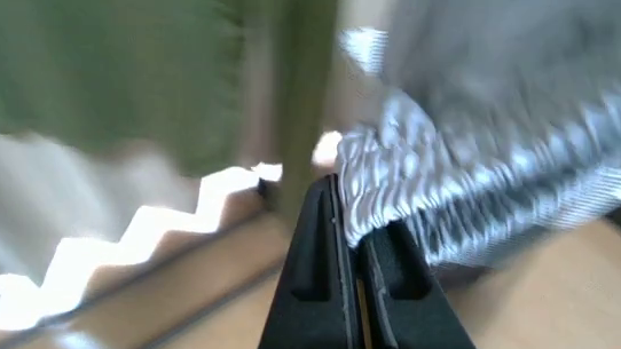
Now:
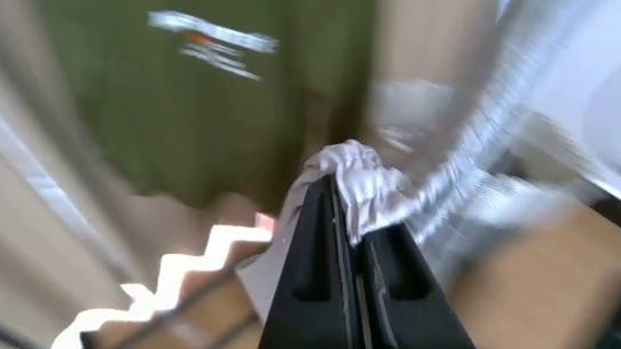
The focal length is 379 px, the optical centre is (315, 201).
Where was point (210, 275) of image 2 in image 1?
[128, 270]
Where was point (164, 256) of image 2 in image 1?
[62, 241]
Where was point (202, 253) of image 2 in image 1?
[118, 239]
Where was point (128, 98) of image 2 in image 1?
out of view
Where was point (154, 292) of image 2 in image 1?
[39, 287]
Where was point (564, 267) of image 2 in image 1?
[579, 285]
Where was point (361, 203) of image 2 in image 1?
moved
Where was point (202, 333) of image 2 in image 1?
[103, 345]
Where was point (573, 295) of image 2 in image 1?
[592, 321]
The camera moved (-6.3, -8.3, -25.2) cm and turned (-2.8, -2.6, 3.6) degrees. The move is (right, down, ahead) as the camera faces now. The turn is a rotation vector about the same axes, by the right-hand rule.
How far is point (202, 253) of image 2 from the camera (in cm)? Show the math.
Match in image 1: (118, 239)
Lens distortion: small
Without the rotation = (118, 239) rotated by (2.8, 2.6, -3.6) degrees = (142, 231)
Parallax in x = 142 - 202 = -60 px
Pixels from centre = 142 - 315 = -173 px
Depth = (focal length · move right - pixels from centre · move ahead) / parallax = (379 · (-6.3) - (-173) · (-25.2)) / (-60) = (-2387.7 - 4359.6) / (-60) = -6747.3 / (-60) = 112.5 cm
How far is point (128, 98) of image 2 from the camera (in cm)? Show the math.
Match in image 1: out of view, so can't triangulate
Depth ≈ 60.2 cm
